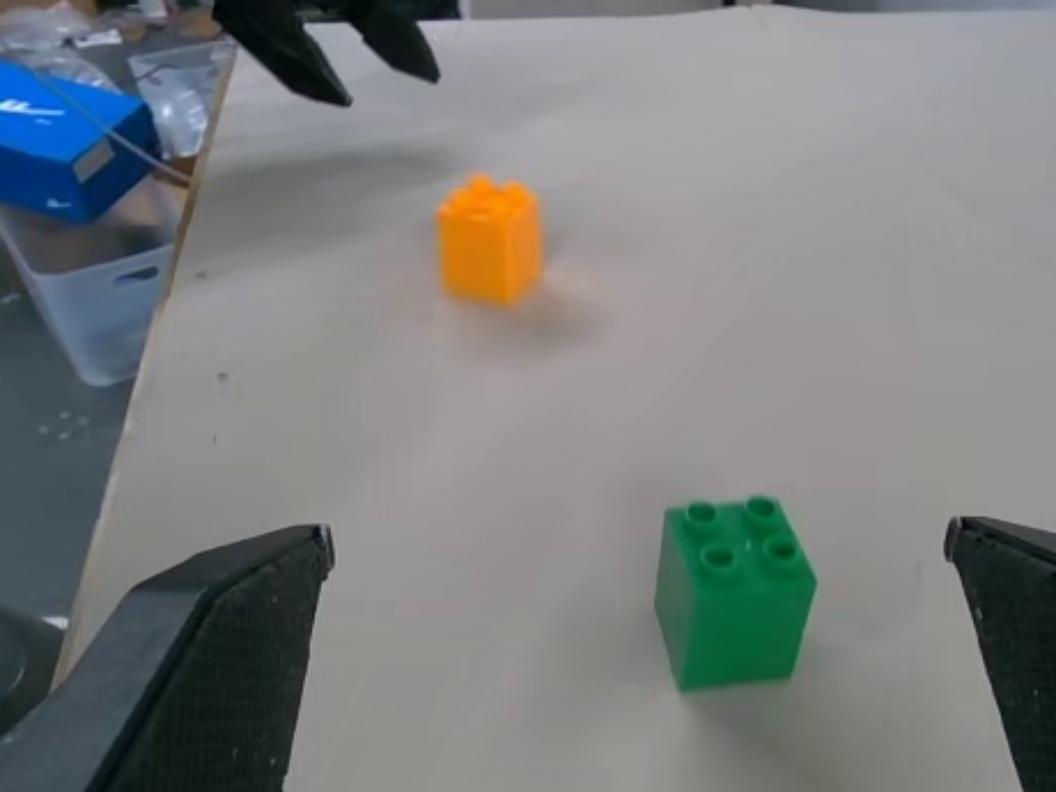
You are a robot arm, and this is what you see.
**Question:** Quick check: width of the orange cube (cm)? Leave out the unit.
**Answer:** 3.9

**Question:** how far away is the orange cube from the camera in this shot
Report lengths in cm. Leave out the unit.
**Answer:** 34.8

